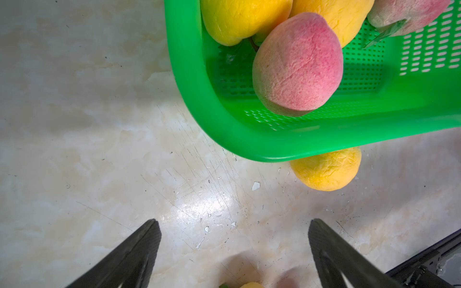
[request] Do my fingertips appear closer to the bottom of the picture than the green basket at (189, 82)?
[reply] Yes.
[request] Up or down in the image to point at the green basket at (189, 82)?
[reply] In the gripper's camera frame, the direction toward the green basket at (189, 82) is up.
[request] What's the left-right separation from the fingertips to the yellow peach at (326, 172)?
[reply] Measured sideways from the fingers, the position of the yellow peach at (326, 172) is 10.0cm right.
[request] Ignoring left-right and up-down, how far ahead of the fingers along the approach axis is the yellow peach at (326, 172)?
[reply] The axial distance from the jaws to the yellow peach at (326, 172) is 7.4cm.
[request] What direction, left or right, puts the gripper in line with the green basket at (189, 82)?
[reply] The side of the gripper that the green basket at (189, 82) is on is the left.
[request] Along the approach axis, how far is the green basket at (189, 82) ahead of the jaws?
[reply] Along the tool axis, the green basket at (189, 82) sits beyond the tool tip by 2.2cm.
